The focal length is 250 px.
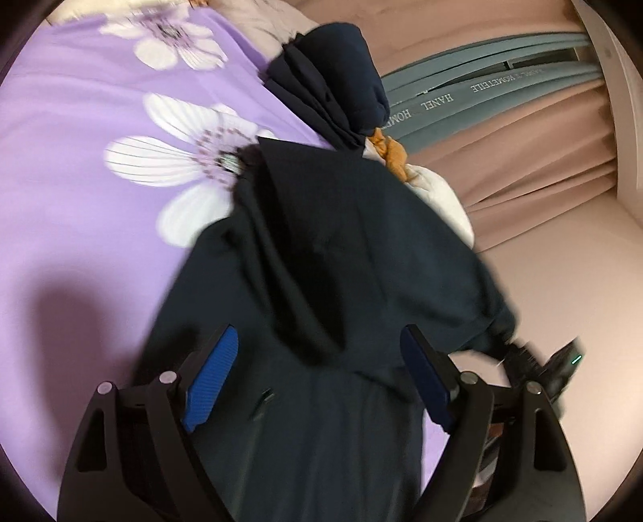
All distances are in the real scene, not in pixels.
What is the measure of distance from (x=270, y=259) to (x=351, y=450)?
217 mm

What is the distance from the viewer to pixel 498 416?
0.06 metres

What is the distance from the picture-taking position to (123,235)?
0.403 ft

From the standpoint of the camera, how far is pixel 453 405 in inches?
2.50

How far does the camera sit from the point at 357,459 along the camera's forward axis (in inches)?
8.15

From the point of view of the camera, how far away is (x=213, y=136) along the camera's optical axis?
219 mm

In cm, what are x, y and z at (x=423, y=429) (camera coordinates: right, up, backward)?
(20.5, -33.9, -38.6)

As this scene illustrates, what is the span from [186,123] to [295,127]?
0.839 ft

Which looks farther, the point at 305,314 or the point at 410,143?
the point at 410,143

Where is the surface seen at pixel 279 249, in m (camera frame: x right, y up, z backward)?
(-0.037, 0.012, -0.215)

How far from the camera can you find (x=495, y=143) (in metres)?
0.98

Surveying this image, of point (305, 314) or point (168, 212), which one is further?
point (305, 314)

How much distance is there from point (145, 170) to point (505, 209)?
66.40 inches

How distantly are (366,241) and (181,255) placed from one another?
0.14 meters

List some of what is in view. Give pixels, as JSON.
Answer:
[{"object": "grey curtain band", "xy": [482, 92]}]

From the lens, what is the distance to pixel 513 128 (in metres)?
0.88

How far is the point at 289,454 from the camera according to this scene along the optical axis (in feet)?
0.49

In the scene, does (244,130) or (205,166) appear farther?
(244,130)
